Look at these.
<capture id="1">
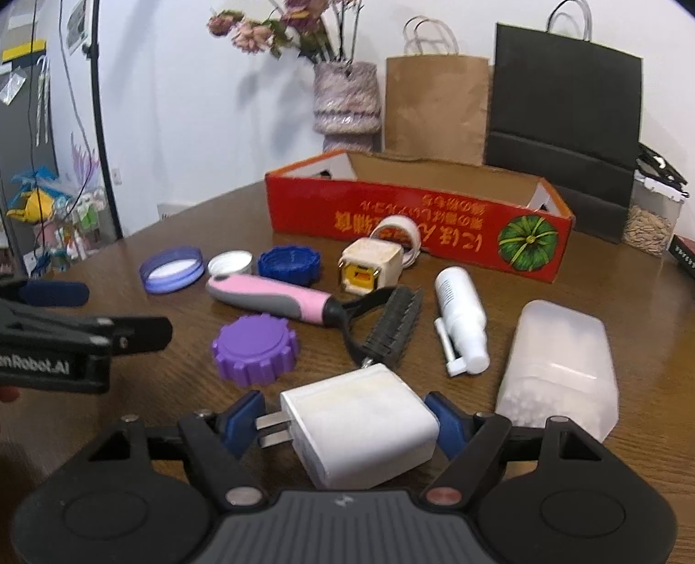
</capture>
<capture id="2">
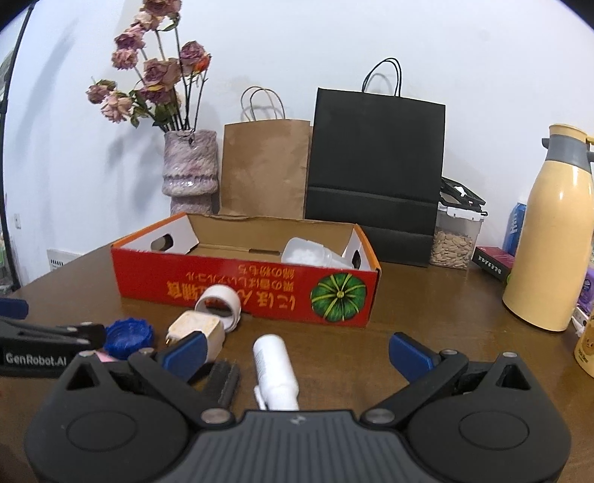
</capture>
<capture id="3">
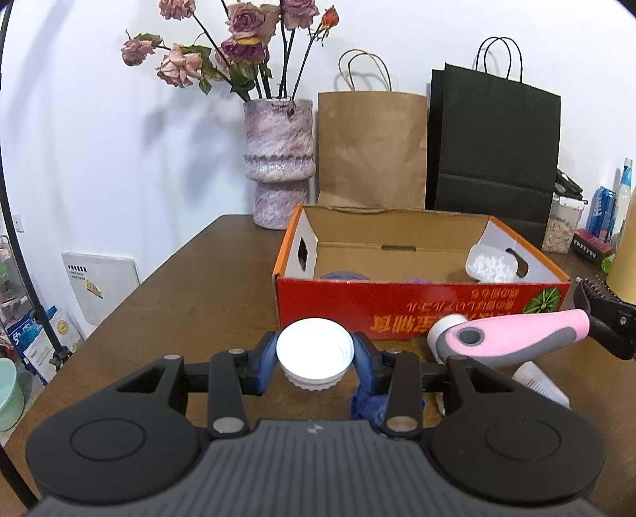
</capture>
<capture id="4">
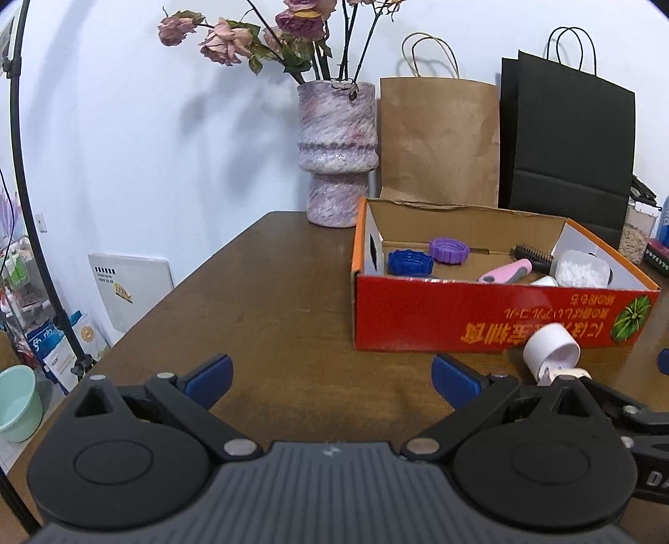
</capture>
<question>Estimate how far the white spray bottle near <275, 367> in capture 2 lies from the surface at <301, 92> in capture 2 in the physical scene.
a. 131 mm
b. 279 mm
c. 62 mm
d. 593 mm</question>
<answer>d. 593 mm</answer>
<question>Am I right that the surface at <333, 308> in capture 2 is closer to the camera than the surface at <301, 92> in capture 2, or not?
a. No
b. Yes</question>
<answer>b. Yes</answer>
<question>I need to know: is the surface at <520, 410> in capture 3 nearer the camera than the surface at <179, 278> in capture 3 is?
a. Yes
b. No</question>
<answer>a. Yes</answer>
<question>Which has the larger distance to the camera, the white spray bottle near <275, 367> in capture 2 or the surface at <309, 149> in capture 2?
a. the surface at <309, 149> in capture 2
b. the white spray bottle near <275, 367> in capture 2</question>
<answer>a. the surface at <309, 149> in capture 2</answer>
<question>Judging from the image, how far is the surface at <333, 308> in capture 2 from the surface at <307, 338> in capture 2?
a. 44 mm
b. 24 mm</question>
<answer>a. 44 mm</answer>
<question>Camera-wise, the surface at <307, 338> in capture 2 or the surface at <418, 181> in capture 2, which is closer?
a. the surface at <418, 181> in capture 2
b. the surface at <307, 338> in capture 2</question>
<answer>b. the surface at <307, 338> in capture 2</answer>
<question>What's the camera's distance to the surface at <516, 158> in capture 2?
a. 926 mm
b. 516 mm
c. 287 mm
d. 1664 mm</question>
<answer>b. 516 mm</answer>
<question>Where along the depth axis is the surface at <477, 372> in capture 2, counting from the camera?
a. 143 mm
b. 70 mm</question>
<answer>b. 70 mm</answer>
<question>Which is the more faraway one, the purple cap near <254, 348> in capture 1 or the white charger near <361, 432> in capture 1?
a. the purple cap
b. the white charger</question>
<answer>a. the purple cap</answer>
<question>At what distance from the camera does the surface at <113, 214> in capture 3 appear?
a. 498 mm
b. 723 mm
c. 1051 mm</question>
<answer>b. 723 mm</answer>
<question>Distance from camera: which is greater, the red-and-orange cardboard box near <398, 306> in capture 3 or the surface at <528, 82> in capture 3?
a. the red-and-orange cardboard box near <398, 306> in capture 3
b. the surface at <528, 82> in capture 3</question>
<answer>b. the surface at <528, 82> in capture 3</answer>
